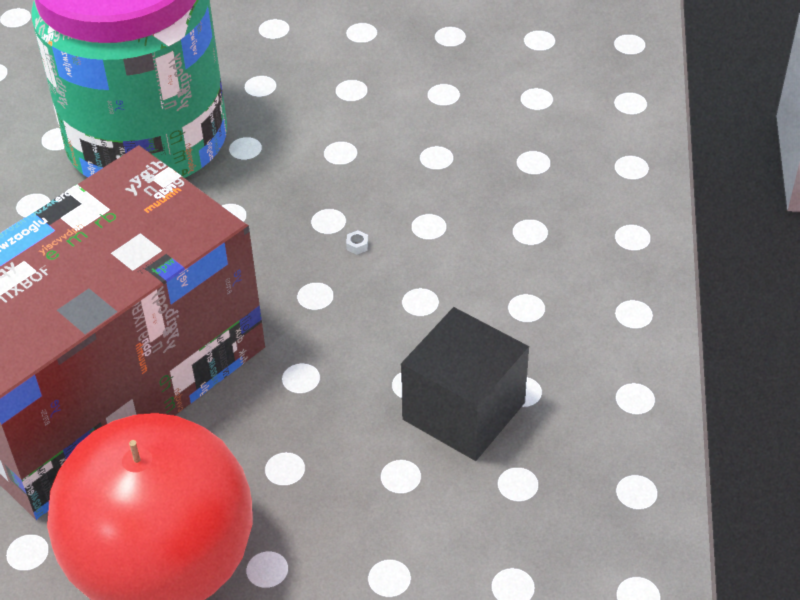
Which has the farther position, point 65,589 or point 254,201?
point 254,201

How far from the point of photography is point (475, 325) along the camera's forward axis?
607mm

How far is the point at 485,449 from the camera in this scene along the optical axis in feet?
2.002

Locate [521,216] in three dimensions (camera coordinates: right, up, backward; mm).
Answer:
(58, 40, -701)

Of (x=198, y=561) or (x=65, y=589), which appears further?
(x=65, y=589)

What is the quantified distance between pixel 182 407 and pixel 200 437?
86 mm

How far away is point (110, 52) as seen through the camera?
25.63 inches

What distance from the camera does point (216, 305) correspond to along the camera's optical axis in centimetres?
60.4

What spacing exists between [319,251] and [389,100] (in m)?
0.111

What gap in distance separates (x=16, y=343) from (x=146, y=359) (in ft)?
0.185

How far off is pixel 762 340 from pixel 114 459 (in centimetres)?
138.9

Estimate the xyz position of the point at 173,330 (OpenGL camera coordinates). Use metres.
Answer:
(-0.091, -0.012, -0.592)

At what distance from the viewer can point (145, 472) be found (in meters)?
0.522

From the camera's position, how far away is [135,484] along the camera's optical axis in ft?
1.705

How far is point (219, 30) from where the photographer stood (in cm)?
79.9

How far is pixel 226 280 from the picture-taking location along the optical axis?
1.970ft

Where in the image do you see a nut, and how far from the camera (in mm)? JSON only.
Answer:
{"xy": [357, 238], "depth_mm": 690}

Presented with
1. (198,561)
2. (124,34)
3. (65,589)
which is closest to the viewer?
(198,561)
